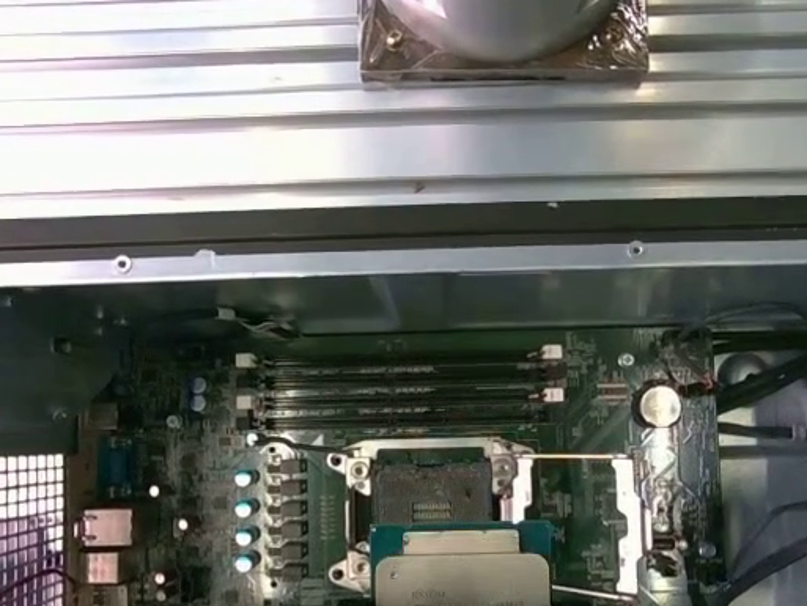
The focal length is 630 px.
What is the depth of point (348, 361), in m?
0.313
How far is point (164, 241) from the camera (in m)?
0.167
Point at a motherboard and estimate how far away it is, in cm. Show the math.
Location: (263, 457)
Endpoints: (88, 508), (721, 510)
Span in the image = √((721 - 88)² + (510 - 508)²) = 633 px
Actual span ≈ 29.9 cm
Depth = focal length · actual span / span in the image = 630 · 29.9 / 633 = 29.8 cm
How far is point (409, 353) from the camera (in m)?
0.313
